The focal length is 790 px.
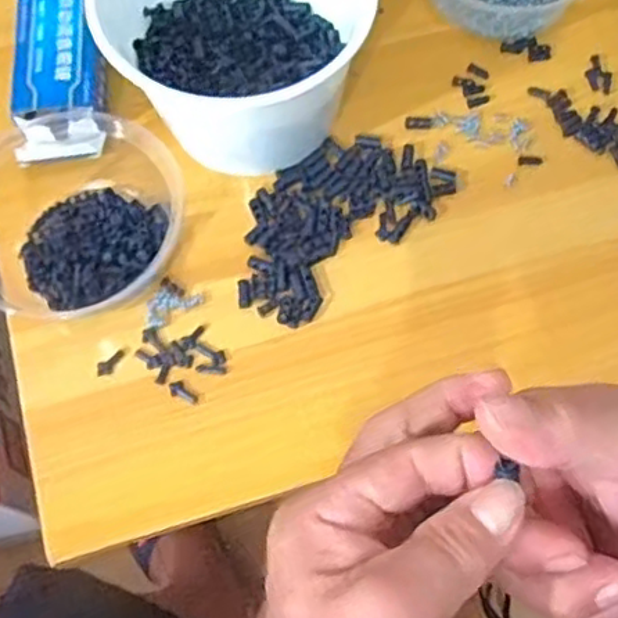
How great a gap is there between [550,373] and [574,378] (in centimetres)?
1.5

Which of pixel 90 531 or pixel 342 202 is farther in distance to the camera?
pixel 342 202

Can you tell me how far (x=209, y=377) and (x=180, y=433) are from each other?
0.038 m

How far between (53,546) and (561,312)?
1.127 feet

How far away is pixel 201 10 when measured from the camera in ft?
1.803

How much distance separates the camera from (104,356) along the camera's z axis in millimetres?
509

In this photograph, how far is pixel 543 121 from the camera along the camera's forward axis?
0.552 m

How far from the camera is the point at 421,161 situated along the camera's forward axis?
1.781ft

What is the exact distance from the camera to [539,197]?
1.753ft

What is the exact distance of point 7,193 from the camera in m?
0.557

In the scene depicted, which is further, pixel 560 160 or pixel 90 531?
pixel 560 160

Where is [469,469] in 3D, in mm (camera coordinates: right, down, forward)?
(52, 52, 254)

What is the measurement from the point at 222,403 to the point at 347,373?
3.15 inches

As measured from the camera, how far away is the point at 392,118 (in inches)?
22.11

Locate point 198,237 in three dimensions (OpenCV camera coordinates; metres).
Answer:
(-0.073, -0.048, 0.541)

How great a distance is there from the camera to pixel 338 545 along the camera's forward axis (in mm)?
241

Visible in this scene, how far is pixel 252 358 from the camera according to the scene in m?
0.506

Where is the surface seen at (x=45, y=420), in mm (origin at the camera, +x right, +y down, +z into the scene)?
(-159, 68, 495)

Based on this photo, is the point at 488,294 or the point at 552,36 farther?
the point at 552,36

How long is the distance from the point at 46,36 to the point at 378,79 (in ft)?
0.758

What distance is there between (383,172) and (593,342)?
18.1 centimetres
